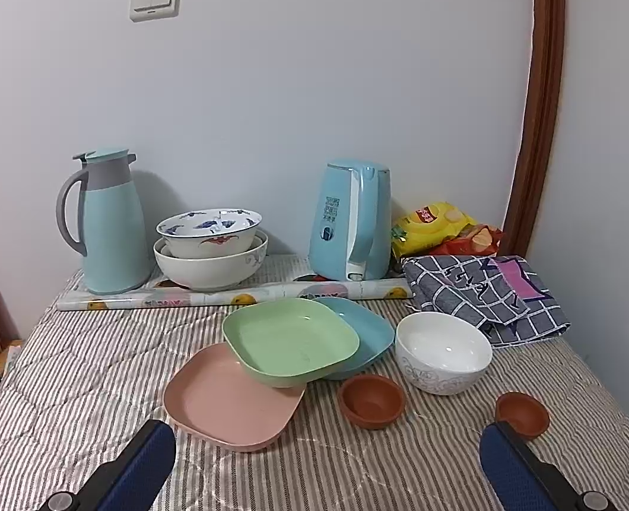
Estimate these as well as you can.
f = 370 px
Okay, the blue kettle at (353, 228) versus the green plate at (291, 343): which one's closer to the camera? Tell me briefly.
The green plate, it seems.
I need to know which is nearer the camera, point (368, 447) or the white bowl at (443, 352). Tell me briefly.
Point (368, 447) is nearer.
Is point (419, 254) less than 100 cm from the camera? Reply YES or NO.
YES
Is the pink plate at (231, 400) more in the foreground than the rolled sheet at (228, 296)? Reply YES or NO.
YES
